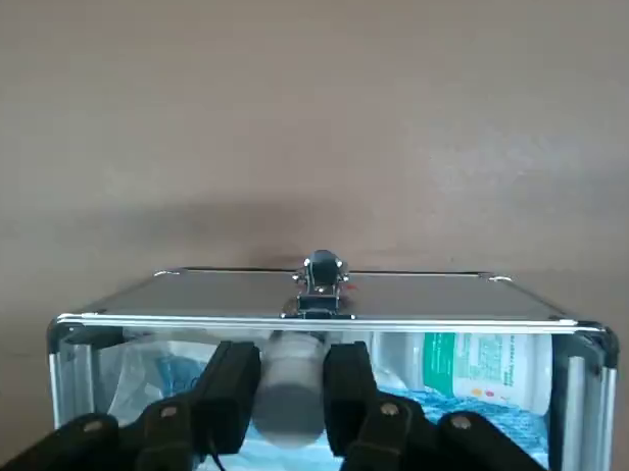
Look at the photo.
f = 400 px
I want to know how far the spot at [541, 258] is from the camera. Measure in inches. The spot at [541, 258] sits about 10.9 in away.
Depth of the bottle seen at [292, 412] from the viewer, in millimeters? About 126 mm.
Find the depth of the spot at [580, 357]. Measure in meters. That's 0.168 m.
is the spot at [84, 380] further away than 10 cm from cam Yep
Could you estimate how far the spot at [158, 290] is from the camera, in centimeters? About 22.5 cm from the camera.
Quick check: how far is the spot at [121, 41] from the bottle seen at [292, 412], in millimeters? Looks like 287 mm.
